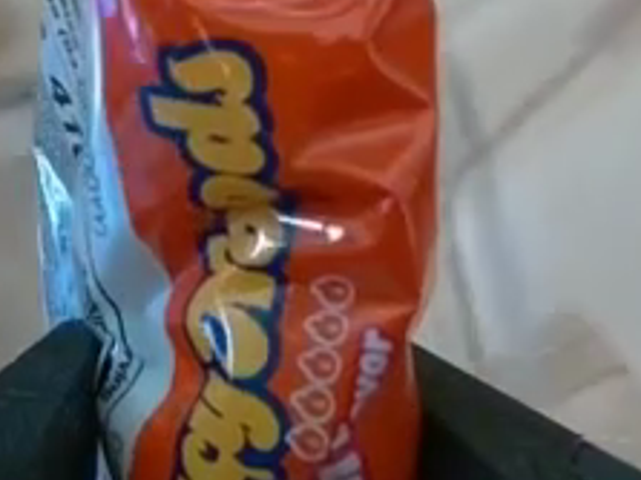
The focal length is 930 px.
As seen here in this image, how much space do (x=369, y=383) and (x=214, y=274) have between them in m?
0.02

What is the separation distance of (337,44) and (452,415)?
33 mm

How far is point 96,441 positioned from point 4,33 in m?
0.26

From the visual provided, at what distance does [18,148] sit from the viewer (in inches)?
12.75

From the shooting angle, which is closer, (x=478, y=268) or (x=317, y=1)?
(x=317, y=1)

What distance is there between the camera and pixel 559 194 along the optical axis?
1.130 feet

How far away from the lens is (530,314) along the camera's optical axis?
0.35 m

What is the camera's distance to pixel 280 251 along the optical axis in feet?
0.27

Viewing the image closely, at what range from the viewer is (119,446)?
0.08 m

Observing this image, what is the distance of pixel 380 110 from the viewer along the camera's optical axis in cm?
8.4

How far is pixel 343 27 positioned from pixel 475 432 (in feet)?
0.12

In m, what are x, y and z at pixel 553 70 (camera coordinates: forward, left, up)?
(0.342, -0.078, 0.059)

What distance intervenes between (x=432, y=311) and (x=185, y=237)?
265 millimetres

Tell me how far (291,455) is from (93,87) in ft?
0.12

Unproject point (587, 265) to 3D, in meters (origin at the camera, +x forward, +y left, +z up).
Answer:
(0.347, -0.090, -0.008)

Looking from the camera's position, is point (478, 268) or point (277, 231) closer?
point (277, 231)

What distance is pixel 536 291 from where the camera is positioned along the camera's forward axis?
0.35 m

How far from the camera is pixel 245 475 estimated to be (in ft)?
0.27

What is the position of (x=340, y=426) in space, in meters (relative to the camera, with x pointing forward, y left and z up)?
(0.082, -0.001, -0.016)

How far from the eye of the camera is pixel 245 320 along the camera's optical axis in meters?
0.08
